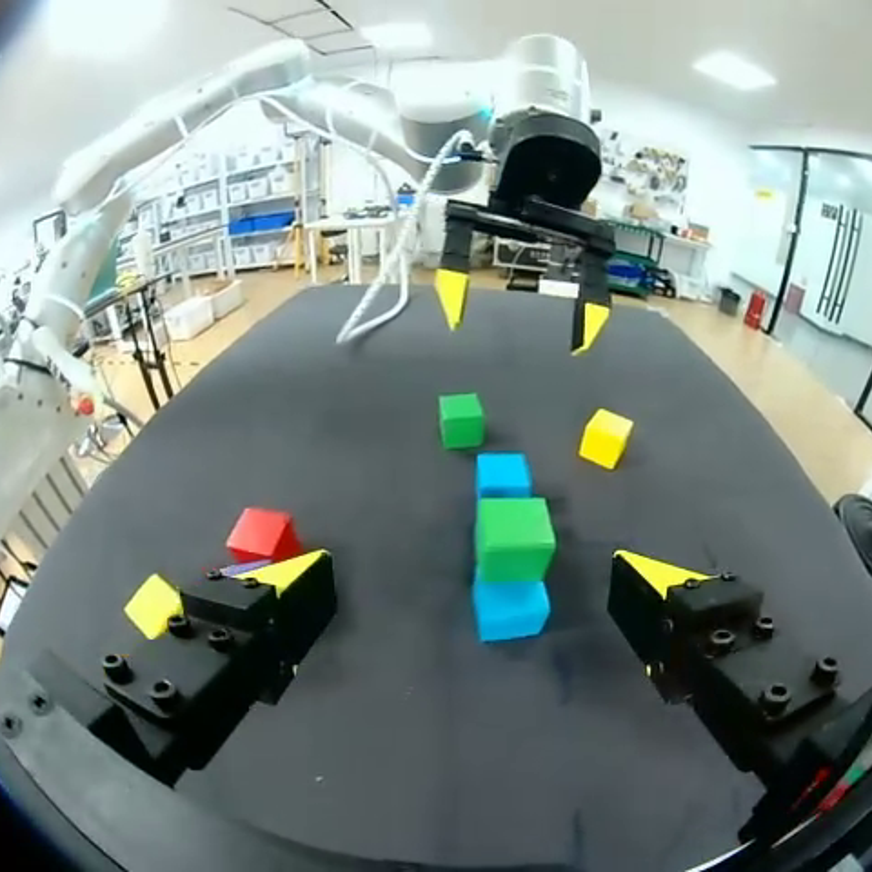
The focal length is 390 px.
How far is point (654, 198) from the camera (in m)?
3.713
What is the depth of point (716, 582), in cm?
6.8
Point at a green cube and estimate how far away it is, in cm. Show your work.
Position in the image: (513, 531)
Edges: (476, 540), (554, 540)
Apparent size = 554 - 476 = 78 px
True size ~ 3.3 cm
Depth = focal length * true size / apparent size = 390 * 3.3 / 78 = 16.5 cm
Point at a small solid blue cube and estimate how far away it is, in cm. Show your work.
Position in the image: (500, 473)
Edges: (476, 475), (529, 475)
Apparent size = 529 - 476 = 53 px
True size ~ 3.2 cm
Depth = focal length * true size / apparent size = 390 * 3.2 / 53 = 23.5 cm
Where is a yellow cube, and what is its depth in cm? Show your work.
Position in the image: (605, 435)
Edges: (595, 461), (615, 414)
Apparent size = sqrt((615 - 595)**2 + (461 - 414)**2) = 51 px
True size ~ 4.0 cm
Depth = focal length * true size / apparent size = 390 * 4.0 / 51 = 30.6 cm
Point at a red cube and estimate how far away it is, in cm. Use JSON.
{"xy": [262, 535], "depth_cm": 17.3}
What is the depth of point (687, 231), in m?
3.889
